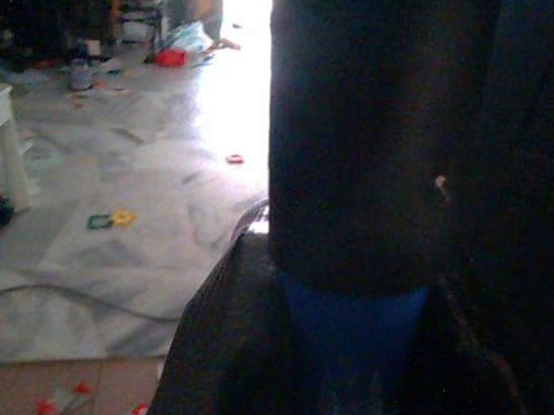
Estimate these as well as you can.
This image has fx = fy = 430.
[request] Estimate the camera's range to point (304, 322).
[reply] 6.2 cm
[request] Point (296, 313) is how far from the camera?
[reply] 6.3 cm
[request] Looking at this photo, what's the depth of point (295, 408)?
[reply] 6.8 cm
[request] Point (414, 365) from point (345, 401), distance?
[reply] 1.2 cm
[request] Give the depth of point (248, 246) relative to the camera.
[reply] 6.7 cm
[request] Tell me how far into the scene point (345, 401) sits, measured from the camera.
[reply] 6.6 cm
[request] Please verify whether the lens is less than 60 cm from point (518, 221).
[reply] no
